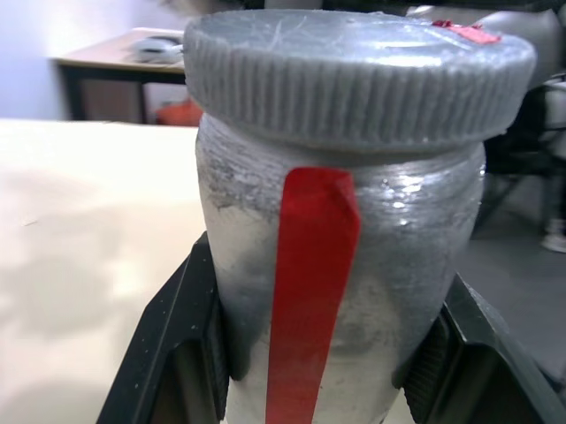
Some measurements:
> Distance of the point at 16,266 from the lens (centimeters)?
32.1 centimeters
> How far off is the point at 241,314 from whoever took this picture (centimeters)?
6.0 centimeters
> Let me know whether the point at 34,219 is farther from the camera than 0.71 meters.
No
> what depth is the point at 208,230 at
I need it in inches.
2.4 inches
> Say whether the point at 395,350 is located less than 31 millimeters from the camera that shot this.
No
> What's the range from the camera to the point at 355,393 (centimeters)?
6.5 centimeters
